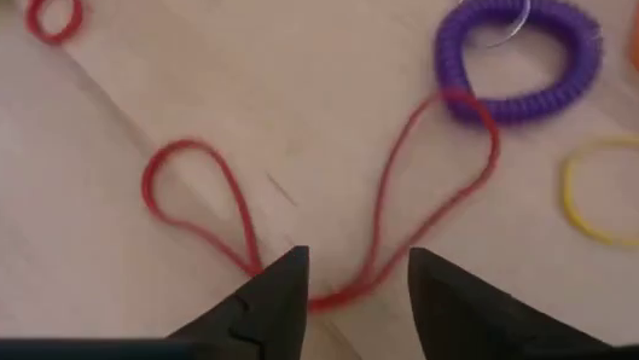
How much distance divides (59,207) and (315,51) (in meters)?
0.106

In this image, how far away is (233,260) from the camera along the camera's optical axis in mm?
127

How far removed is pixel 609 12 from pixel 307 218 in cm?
12.4

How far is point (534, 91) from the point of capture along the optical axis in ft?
0.421

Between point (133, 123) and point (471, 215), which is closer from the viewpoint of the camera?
point (471, 215)

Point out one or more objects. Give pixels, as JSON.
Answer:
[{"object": "thin yellow rubber band", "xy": [638, 192]}, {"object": "thin red rubber band", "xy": [379, 221]}]

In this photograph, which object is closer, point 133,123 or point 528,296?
point 528,296

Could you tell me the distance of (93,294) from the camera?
0.130m

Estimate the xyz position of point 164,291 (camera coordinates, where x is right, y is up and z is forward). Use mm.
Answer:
(-50, -37, 127)

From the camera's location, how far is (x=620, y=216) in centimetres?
11.6

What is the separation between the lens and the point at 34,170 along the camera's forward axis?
144 millimetres

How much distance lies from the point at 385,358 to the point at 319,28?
0.114 m

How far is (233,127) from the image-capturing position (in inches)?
5.44

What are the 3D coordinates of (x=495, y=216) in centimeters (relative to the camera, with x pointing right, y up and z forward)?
(5.5, -1.2, 12.0)

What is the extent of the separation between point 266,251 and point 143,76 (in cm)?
8.1

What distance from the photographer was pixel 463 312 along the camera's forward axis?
0.233ft

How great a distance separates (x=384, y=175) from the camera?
0.418 ft
